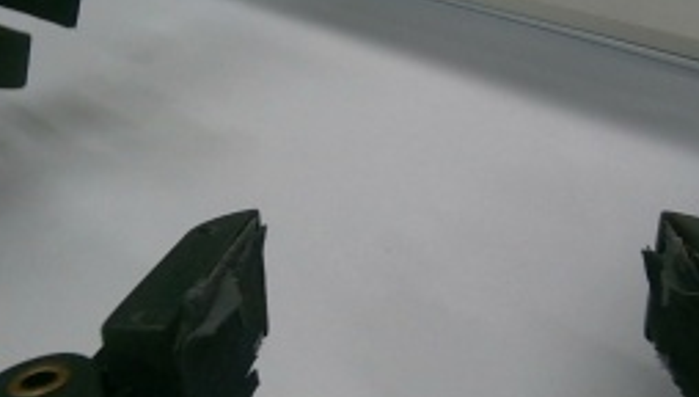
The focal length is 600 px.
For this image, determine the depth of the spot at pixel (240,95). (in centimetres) 33.0 cm
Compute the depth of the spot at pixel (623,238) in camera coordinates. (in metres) 0.208 m
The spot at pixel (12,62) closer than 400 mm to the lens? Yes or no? Yes
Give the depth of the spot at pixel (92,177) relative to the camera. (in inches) 12.5 in
